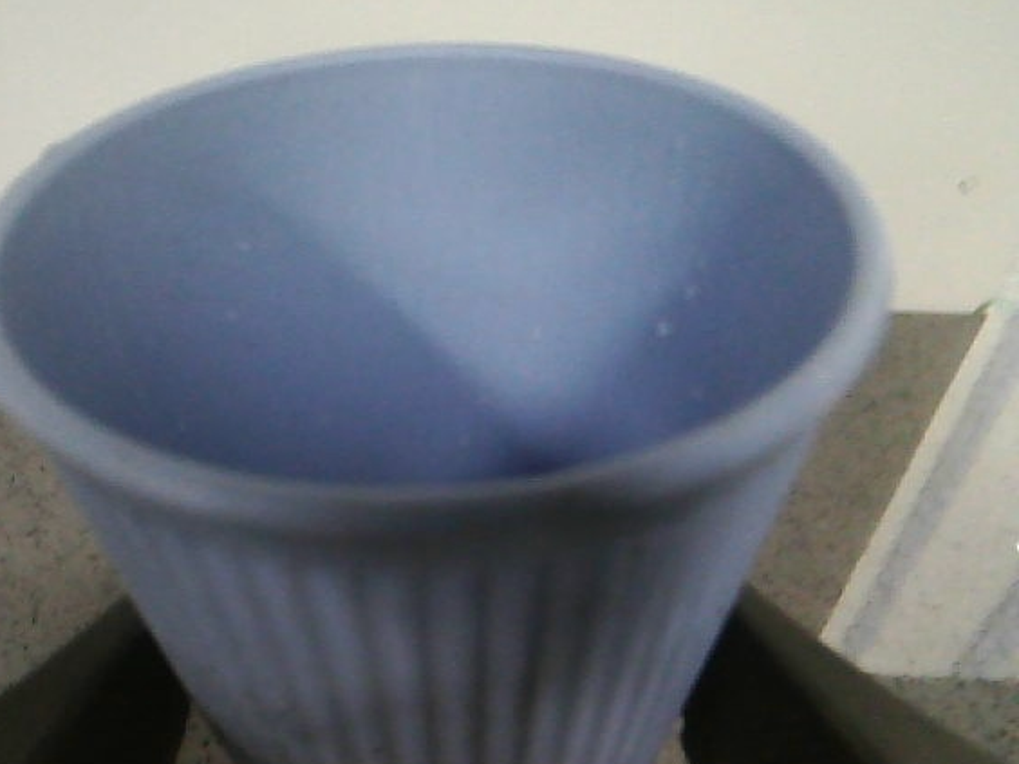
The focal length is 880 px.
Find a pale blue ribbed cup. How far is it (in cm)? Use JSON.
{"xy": [427, 365], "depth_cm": 12.7}
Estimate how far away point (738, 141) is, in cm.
9.1
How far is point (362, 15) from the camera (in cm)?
34.4
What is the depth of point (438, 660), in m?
0.062
